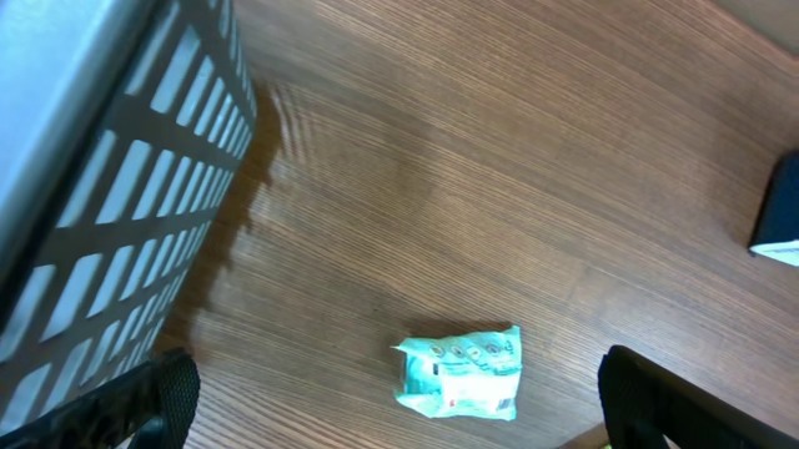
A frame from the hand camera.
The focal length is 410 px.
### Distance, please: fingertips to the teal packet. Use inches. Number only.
9.3

